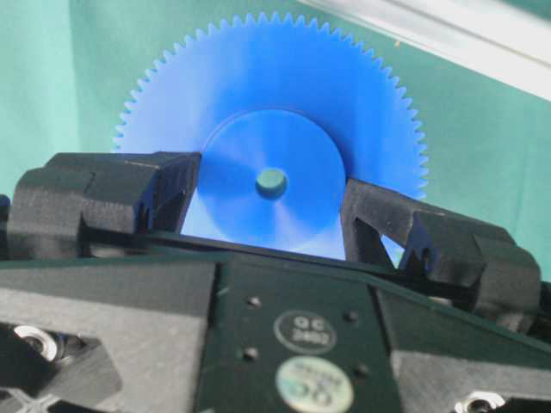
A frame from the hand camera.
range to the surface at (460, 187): 30.7 cm
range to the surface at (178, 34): 27.6 cm
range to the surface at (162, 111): 18.0 cm
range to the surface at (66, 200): 11.2 cm
